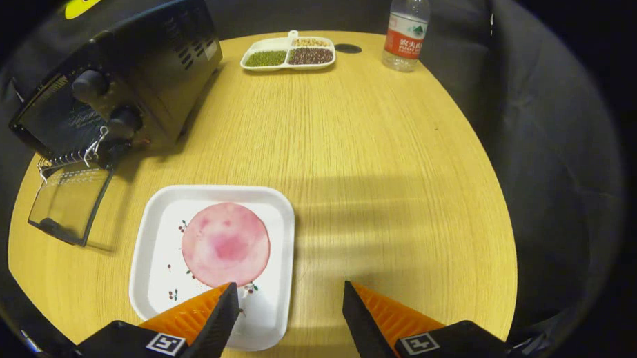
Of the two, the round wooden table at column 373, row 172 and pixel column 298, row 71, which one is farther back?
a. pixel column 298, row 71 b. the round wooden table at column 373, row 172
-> a. pixel column 298, row 71
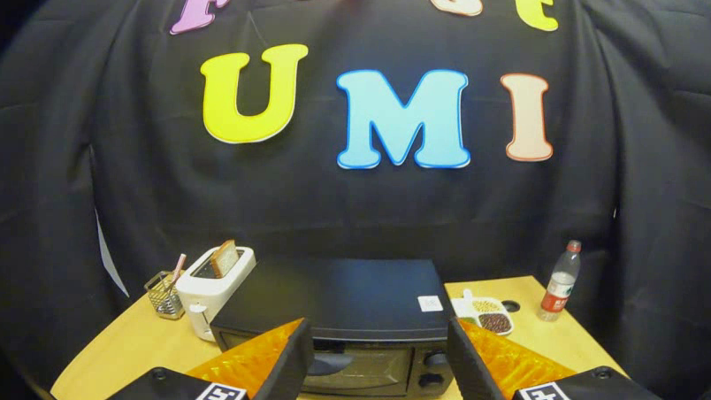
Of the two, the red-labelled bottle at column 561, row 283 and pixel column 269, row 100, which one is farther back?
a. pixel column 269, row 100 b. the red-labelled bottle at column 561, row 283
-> a. pixel column 269, row 100
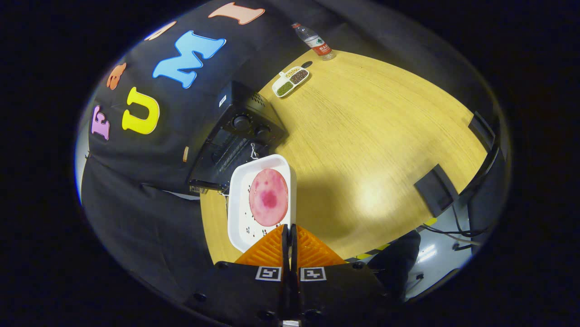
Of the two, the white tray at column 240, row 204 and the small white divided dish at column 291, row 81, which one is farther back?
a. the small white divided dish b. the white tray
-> a. the small white divided dish
